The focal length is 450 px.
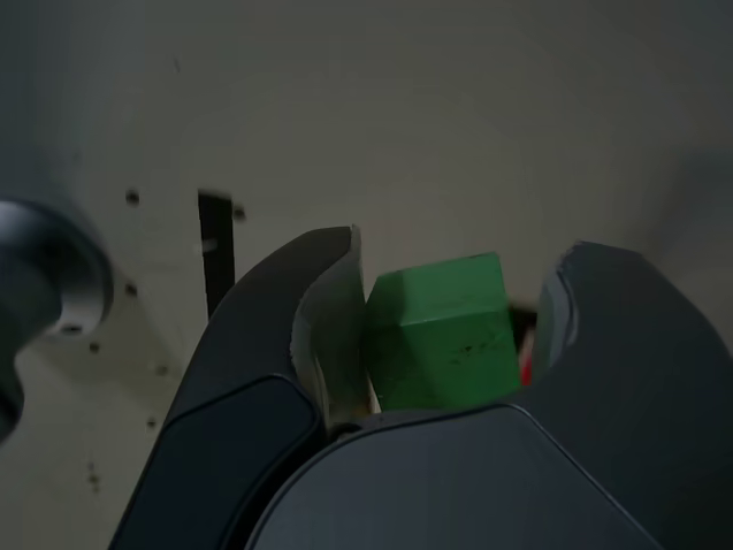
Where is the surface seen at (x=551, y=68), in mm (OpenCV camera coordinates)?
(86, -96, 207)

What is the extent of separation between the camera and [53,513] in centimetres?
45.9

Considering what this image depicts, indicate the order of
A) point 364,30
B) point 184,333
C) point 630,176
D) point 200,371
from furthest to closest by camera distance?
point 184,333, point 630,176, point 364,30, point 200,371

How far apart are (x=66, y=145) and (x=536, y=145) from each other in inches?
10.15

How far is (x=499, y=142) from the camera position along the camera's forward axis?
0.744 ft

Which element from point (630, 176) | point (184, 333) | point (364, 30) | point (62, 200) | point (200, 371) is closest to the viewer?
point (200, 371)

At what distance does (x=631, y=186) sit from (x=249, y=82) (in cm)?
20.3

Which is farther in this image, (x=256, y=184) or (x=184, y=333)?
(x=184, y=333)

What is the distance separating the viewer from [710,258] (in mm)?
247

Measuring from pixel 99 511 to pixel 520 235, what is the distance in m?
0.483

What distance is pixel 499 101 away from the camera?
21.7 centimetres

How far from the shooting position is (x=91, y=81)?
23.2 cm

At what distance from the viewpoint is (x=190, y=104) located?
0.233 m

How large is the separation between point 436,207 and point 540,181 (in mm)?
55

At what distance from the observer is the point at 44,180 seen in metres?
0.264

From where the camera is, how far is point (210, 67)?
0.223 metres

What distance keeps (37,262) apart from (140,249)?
0.195ft

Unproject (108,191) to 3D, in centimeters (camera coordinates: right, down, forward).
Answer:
(-15.3, -5.0, 26.4)

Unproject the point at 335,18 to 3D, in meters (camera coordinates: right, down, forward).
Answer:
(-0.014, -0.118, 0.206)

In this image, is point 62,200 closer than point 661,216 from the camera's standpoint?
No

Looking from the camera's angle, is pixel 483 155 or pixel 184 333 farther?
pixel 184 333

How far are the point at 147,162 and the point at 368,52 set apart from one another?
138mm

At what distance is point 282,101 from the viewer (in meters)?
0.228
